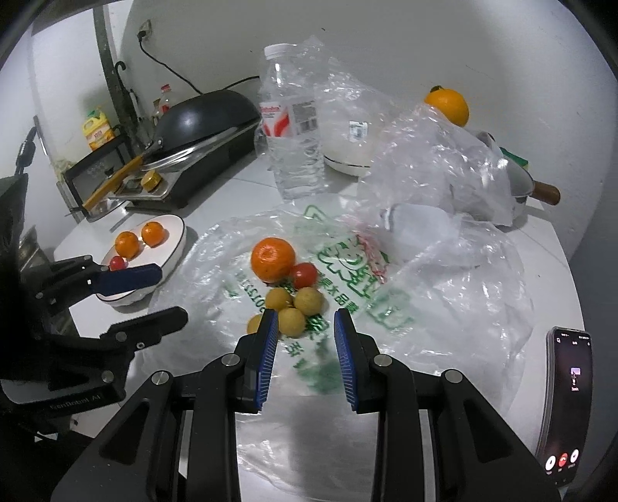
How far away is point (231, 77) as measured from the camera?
569 mm

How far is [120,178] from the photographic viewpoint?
398mm

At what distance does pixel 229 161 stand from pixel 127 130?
33.68 inches

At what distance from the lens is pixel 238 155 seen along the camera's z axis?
0.52 m

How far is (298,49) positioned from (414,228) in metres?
0.39

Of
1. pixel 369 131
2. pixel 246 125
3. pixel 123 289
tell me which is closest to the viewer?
pixel 123 289

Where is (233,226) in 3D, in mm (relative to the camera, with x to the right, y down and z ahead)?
(-78, -28, 246)

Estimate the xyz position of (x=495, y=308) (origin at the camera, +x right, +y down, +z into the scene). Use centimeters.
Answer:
(14.2, 4.2, 13.3)

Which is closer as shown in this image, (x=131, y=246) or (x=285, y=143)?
(x=285, y=143)

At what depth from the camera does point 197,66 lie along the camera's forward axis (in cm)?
56.7

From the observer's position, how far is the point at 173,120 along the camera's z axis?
42.8 cm

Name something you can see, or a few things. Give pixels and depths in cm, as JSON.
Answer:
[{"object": "small red tomato", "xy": [304, 275], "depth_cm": 21.8}, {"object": "large orange mandarin", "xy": [272, 258], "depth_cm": 22.1}, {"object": "red-and-white label", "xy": [275, 120], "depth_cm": 24.6}]

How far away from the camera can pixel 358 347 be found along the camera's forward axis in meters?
0.09

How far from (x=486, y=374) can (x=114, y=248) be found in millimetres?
497

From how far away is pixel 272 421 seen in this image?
0.14 m

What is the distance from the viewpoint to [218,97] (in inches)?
17.85

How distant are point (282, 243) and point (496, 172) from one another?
7.91 inches

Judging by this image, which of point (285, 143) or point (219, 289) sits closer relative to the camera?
point (219, 289)
